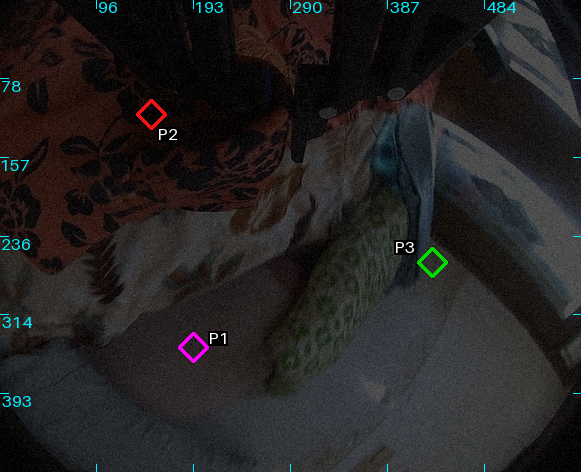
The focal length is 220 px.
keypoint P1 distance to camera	35.2 centimetres
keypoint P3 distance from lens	104.4 centimetres
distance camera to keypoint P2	7.7 centimetres
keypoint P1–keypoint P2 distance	42.6 centimetres
